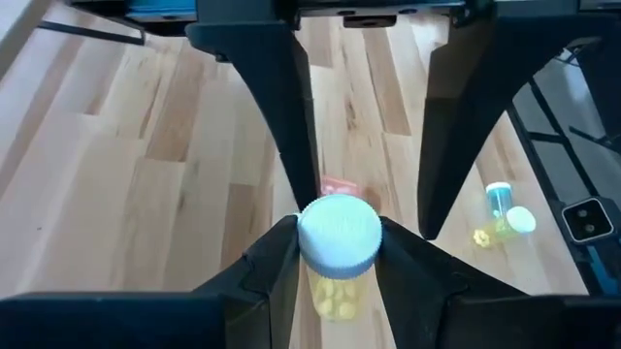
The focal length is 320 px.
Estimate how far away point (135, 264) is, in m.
0.253
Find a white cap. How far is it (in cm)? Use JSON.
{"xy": [520, 218], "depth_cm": 30.1}
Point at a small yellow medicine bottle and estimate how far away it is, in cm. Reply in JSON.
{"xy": [340, 224], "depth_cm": 9.2}
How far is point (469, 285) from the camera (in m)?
0.062
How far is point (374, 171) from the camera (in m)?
0.361
